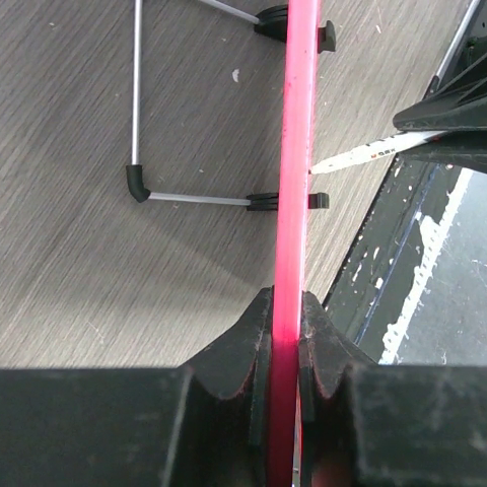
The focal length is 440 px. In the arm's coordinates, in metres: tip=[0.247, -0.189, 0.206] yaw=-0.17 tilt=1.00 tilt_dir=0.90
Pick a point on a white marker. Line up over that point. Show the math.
White marker: pixel (403, 141)
Going straight down, the gripper lands at: (119, 262)
Error right in the image ≈ 0.115 m
Error up in the image ≈ 0.074 m
Image right, in the arm's axes = (cos(yaw), sin(yaw)) = (cos(-0.17), sin(-0.17)) = (0.986, -0.169)
Image up, in the arm's axes = (-sin(yaw), cos(yaw)) = (0.169, 0.986)
Move = error right * image right + error up * image up = 0.115 * (0.986, -0.169) + 0.074 * (0.169, 0.986) = (0.126, 0.054) m
New position = tip + move = (0.247, -0.189) + (0.126, 0.054) = (0.373, -0.135) m
Length of the move = sqrt(0.126^2 + 0.054^2) = 0.137 m
Lined up already (within 0.02 m)? 0.137 >= 0.02, so no
